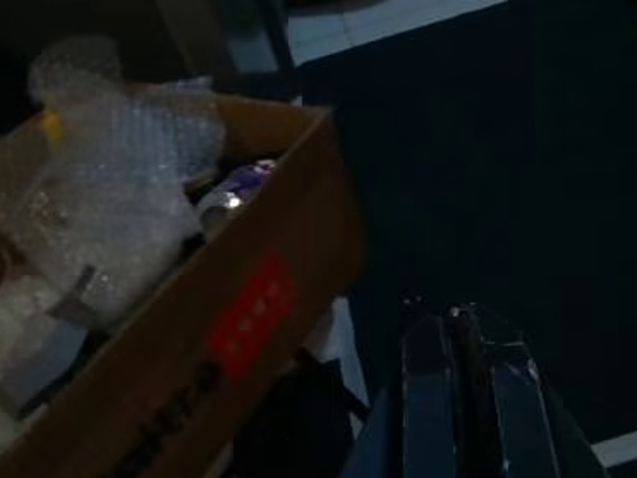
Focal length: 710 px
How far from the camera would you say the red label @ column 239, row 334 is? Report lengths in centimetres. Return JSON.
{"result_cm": 54.6}
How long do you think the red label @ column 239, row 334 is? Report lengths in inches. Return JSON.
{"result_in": 3.6}
